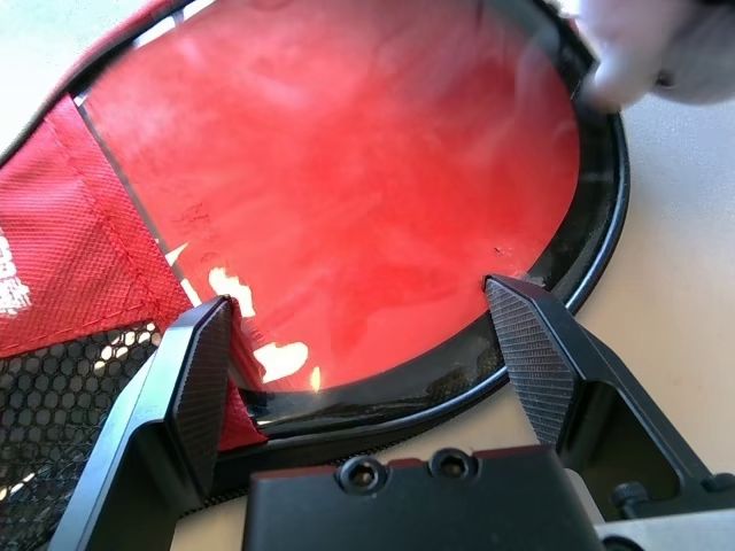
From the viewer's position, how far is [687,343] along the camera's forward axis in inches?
5.06

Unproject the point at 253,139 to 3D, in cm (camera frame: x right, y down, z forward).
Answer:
(-3.8, -4.7, 15.8)

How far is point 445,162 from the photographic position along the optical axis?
150mm

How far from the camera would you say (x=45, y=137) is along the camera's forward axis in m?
0.162

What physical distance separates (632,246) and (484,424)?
7.3 centimetres

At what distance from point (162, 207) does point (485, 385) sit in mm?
118

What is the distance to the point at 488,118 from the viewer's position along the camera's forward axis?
0.501 feet

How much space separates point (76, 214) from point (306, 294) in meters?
0.082

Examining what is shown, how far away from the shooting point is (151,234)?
0.149 meters

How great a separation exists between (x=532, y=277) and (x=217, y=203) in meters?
0.103

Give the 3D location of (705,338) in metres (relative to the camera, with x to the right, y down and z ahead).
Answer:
(0.098, 0.018, 0.128)

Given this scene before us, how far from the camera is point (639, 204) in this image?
144mm

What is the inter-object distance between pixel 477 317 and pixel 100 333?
0.117m

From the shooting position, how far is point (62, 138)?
0.161 metres

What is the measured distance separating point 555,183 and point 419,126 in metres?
0.048

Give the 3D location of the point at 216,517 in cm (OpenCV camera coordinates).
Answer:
(-4.3, 7.2, 13.4)

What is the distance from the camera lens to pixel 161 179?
0.510 ft

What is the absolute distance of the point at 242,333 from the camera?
0.450 feet
